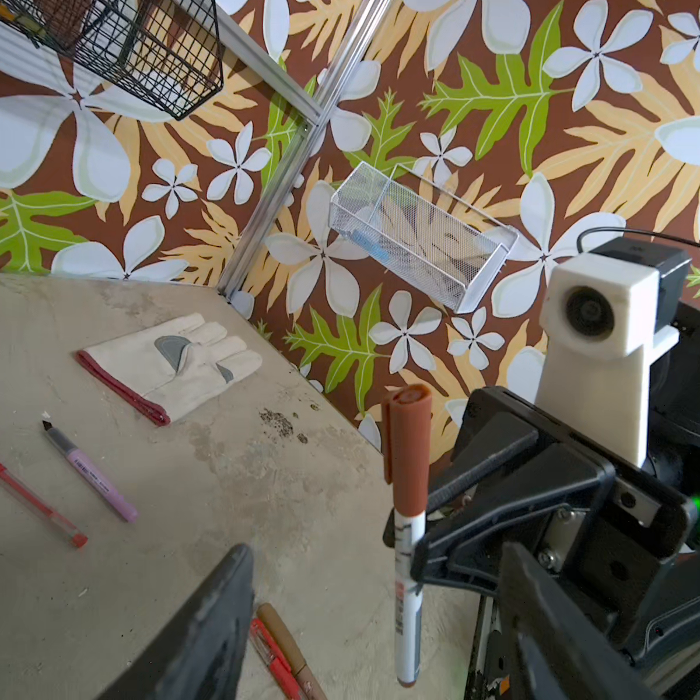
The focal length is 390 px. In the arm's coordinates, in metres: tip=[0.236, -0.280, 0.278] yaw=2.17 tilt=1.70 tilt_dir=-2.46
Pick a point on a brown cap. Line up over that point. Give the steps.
Brown cap: at (408, 404)
Spot straight below the gripper: below the image
Gap right in the image ≈ -0.008 m
Gap up in the image ≈ 0.025 m
Image right, in the arm's axes = (cos(yaw), sin(yaw)) = (cos(2.17), sin(2.17)) = (-0.564, 0.826)
Image up, in the arm's axes = (-sin(yaw), cos(yaw)) = (-0.826, -0.564)
Move = gap right × image right + gap up × image up = -0.008 × (-0.564, 0.826) + 0.025 × (-0.826, -0.564) = (-0.016, -0.021) m
New position = tip + move = (0.236, -0.280) + (-0.016, -0.021) = (0.220, -0.301) m
Distance to move = √((-0.016)² + (-0.021)²) = 0.026 m
Already lined up (within 0.02 m)? 0.026 ≥ 0.02, so no
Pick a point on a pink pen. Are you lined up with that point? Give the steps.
Pink pen: at (59, 438)
Spot straight below the gripper: below the image
Gap right in the image ≈ -0.178 m
Gap up in the image ≈ 0.245 m
Image right, in the arm's axes = (cos(yaw), sin(yaw)) = (cos(2.17), sin(2.17)) = (-0.564, 0.826)
Image up, in the arm's axes = (-sin(yaw), cos(yaw)) = (-0.826, -0.564)
Move = gap right × image right + gap up × image up = -0.178 × (-0.564, 0.826) + 0.245 × (-0.826, -0.564) = (-0.102, -0.285) m
New position = tip + move = (0.236, -0.280) + (-0.102, -0.285) = (0.134, -0.565) m
Distance to move = √((-0.102)² + (-0.285)²) = 0.303 m
Lined up (within 0.02 m)? 0.303 ≥ 0.02, so no
